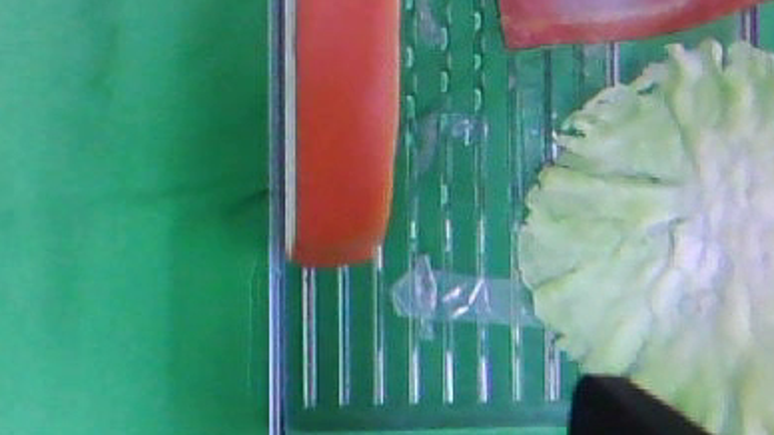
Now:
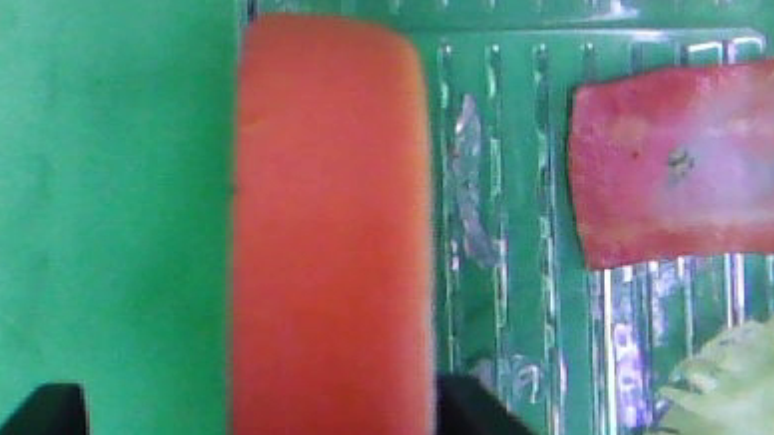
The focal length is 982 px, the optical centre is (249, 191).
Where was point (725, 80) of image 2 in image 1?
out of view
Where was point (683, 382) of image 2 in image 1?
[571, 129]
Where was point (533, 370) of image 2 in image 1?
[466, 123]
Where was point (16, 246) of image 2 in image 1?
[96, 16]
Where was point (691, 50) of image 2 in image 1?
out of view
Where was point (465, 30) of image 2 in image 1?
out of view
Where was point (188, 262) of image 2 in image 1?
[220, 34]
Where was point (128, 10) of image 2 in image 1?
out of view
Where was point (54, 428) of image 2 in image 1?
on the gripper
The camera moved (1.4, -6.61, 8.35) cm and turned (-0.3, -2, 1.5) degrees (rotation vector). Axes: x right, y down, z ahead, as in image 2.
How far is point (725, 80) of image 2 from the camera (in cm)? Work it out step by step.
Same point in image 1: out of view, so can't triangulate
Depth by eye ≈ 22.6 cm
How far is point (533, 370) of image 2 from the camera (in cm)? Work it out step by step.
Same point in image 1: (466, 123)
Lens distortion: small
Without the rotation = (466, 123) rotated by (0.3, 2, -1.5) degrees = (500, 111)
Parallax in y = 111 - 370 = -259 px
Pixels from centre = 111 - 191 = -80 px
Depth = (focal length × move down - pixels from centre × move ahead) / parallax = (982 × (-6.61) - (-80) × 8.35) / (-259) = (-6491.02 - (-668)) / (-259) = -5823.02 / (-259) = 22.5 cm
